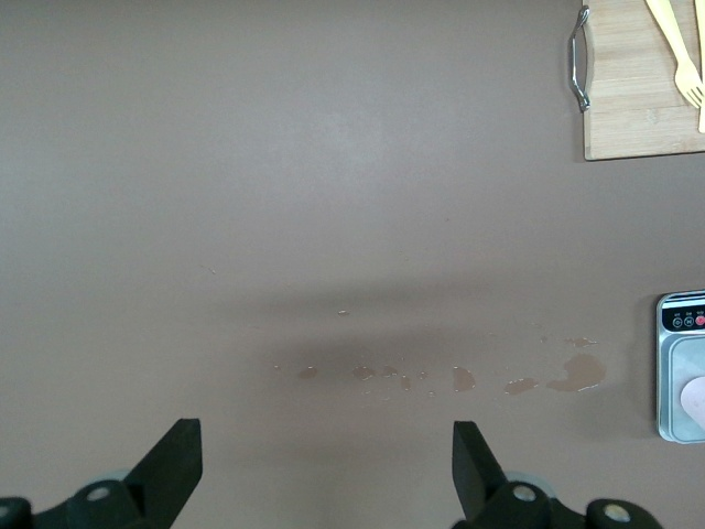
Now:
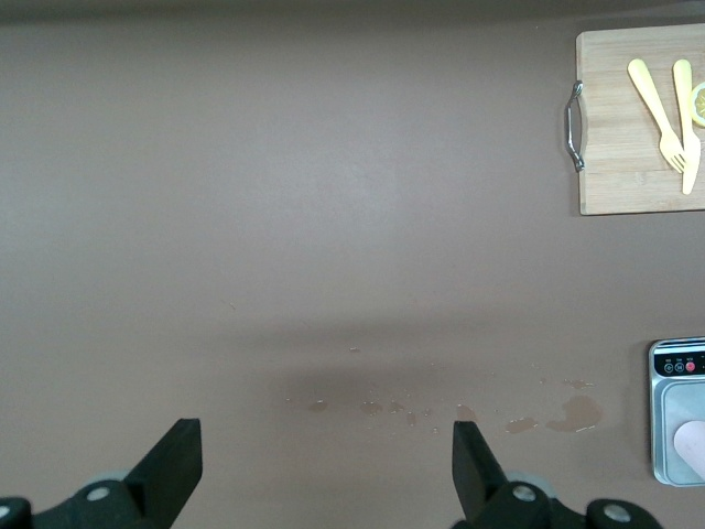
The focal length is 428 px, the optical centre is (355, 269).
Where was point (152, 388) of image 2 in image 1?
[134, 359]
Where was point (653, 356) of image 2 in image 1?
[661, 310]
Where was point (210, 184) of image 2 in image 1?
[180, 140]
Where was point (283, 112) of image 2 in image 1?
[255, 56]
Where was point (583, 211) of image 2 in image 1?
[587, 155]
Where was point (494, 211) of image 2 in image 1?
[490, 158]
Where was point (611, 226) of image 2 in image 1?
[619, 171]
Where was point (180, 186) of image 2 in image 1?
[147, 143]
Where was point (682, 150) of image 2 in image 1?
[700, 82]
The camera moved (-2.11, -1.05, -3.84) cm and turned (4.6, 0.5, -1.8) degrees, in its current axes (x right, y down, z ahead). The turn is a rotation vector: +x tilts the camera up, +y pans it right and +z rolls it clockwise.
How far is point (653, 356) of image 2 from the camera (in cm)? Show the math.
Same point in image 1: (661, 310)
Lens distortion: small
With the camera's turn undone = (661, 310) rotated by (-4.6, -0.5, 1.8) degrees = (657, 354)
Disparity in x = 657 − 653 = 4 px, too small to triangulate
Estimated depth ≈ 57.2 cm
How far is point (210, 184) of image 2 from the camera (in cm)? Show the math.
Same point in image 1: (180, 140)
Lens distortion: small
With the camera's turn undone = (180, 140) rotated by (-4.6, -0.5, 1.8) degrees = (183, 171)
Disparity in x = 183 − 210 = -27 px
Pixels from centre = 183 − 355 = -172 px
Depth = (focal length × move right − pixels from centre × move ahead) / disparity = (428 × (-2.11) − (-172) × (-3.84)) / (-27) = (-903.08 − 660.48) / (-27) = -1563.56 / (-27) = 57.9 cm
